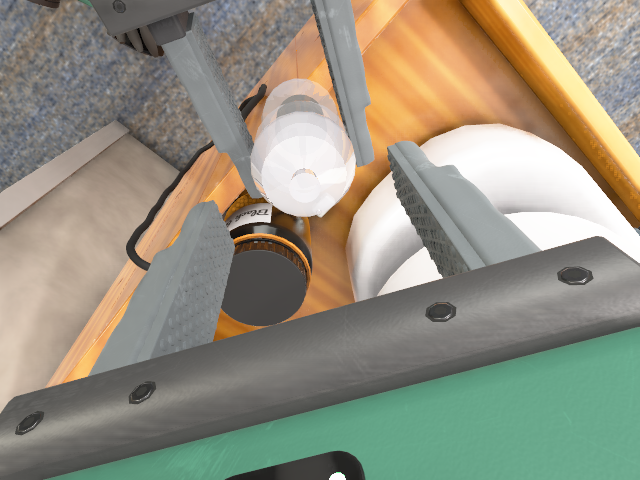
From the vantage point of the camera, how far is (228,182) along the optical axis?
1.220 ft

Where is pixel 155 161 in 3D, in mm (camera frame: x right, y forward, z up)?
(-410, 1093, 196)

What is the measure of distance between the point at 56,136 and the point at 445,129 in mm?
1034

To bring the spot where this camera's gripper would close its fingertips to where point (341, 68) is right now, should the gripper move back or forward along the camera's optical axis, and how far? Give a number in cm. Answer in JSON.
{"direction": "forward", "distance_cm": 2.4}

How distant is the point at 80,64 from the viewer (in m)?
1.018

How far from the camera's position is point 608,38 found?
3.455 feet

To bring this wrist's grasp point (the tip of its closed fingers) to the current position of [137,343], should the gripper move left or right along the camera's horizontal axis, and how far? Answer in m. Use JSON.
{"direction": "left", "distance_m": 0.038}

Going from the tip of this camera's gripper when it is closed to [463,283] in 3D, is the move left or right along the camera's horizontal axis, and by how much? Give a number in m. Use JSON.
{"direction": "right", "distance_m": 0.029}

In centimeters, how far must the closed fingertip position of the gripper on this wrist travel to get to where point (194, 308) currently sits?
7.3

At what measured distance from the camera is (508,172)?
1.159ft

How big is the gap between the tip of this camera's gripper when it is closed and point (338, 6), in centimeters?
8.4

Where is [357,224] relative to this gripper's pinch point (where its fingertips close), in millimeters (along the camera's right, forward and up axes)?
(41, 235, -3)

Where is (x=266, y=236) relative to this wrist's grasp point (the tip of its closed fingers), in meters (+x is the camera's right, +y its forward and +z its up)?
(-0.038, 0.174, -0.015)

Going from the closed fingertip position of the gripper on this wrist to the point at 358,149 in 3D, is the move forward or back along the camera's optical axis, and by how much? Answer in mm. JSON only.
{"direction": "forward", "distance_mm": 59}

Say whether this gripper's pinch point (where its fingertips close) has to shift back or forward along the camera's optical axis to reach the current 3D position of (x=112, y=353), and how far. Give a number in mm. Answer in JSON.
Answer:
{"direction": "back", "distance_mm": 80}

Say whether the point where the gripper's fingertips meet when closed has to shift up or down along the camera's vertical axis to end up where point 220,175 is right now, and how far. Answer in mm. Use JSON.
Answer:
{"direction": "up", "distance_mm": 41}

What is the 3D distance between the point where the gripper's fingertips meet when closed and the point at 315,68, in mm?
191

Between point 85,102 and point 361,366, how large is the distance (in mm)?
1199

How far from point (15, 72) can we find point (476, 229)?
1241 mm

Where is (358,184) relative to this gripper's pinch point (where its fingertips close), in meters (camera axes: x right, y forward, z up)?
(0.045, 0.263, 0.039)
